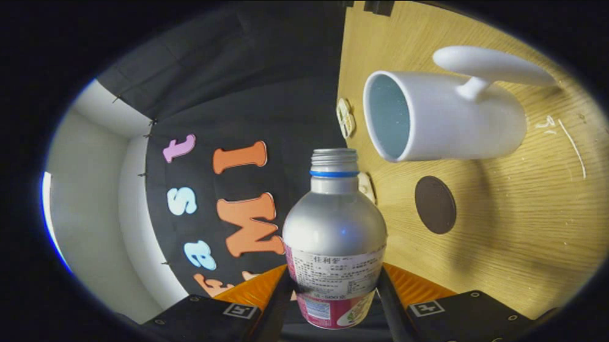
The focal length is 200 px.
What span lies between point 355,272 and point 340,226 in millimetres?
32

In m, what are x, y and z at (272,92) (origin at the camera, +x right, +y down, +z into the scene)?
(-0.177, -0.479, 0.978)

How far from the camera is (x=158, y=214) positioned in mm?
976

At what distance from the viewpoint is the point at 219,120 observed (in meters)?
0.998

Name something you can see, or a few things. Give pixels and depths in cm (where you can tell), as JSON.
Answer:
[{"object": "silver bottle", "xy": [334, 231], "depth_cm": 9.3}, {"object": "wooden table", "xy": [543, 225]}, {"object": "round dark brown coaster", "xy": [435, 205], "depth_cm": 20.3}, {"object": "white cup", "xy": [438, 118]}]

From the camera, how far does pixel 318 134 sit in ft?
3.095

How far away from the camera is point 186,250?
0.922 m

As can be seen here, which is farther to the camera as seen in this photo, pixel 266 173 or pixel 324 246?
pixel 266 173

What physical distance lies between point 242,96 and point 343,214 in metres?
1.089

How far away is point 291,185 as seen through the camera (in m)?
0.920

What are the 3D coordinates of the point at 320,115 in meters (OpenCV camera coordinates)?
(0.070, -0.319, 0.953)

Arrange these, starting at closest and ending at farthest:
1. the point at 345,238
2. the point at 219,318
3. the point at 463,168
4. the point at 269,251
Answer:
the point at 219,318, the point at 345,238, the point at 463,168, the point at 269,251

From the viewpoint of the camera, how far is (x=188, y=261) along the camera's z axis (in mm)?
911

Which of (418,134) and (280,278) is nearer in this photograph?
(418,134)

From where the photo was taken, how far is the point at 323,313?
0.099 meters

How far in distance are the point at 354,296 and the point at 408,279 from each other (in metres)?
0.035

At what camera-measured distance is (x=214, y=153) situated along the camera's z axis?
0.983m

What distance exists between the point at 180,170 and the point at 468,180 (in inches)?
47.85
